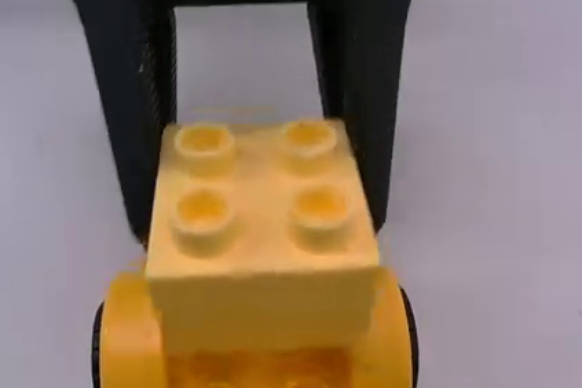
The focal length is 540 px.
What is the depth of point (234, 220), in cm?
8.0
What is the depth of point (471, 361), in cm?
12.9
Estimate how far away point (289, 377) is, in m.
0.096
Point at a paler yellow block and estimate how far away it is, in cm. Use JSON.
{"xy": [264, 253], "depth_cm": 7.9}
